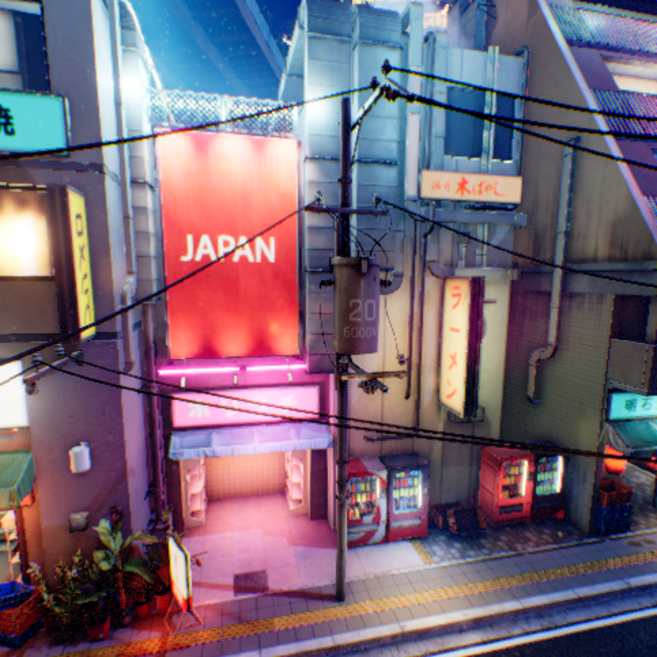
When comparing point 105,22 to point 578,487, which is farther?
point 578,487

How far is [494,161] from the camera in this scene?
11.5 meters

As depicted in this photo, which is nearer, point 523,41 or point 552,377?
point 552,377

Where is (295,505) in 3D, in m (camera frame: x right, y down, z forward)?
(-0.97, 5.37, 12.90)

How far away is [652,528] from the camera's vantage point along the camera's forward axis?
11.6 meters

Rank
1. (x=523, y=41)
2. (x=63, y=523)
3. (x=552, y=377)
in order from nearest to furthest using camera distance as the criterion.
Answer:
(x=63, y=523), (x=552, y=377), (x=523, y=41)

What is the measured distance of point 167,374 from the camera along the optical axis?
10906mm

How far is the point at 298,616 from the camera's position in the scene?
8.62 m

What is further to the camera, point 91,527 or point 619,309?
point 619,309

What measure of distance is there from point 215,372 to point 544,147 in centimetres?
1162

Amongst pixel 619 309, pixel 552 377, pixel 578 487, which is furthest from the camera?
pixel 552 377

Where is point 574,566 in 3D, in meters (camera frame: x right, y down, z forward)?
(5.99, 5.80, 10.07)

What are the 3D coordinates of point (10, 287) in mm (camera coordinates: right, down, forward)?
(-5598, -686, 7922)

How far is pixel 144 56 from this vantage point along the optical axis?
9.80m

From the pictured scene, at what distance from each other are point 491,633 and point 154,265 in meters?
10.5

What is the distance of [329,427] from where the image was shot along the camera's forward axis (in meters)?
11.8

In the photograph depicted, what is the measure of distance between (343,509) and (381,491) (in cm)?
233

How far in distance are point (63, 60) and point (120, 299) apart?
408cm

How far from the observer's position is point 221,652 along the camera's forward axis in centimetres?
782

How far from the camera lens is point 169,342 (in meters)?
10.1

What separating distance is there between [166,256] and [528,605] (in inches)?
429

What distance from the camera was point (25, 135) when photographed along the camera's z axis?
7.67 metres

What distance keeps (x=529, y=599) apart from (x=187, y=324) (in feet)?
32.0
